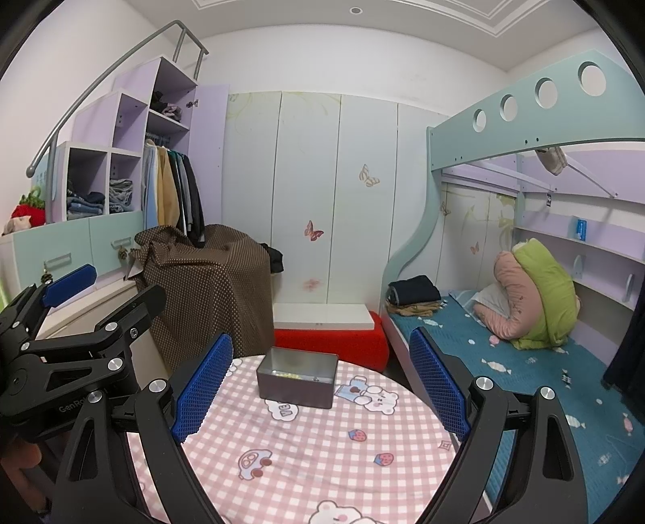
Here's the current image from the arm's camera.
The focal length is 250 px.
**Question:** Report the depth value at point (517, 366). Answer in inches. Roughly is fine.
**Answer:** approx. 33 in

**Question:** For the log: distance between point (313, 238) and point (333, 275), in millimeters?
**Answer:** approx. 287 mm

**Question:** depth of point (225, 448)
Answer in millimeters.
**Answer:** approx. 302 mm

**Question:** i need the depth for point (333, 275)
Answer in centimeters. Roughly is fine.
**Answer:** approx. 169 cm

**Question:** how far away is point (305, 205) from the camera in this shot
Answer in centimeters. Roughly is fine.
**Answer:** approx. 158 cm

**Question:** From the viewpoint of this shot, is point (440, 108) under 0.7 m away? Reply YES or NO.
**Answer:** NO

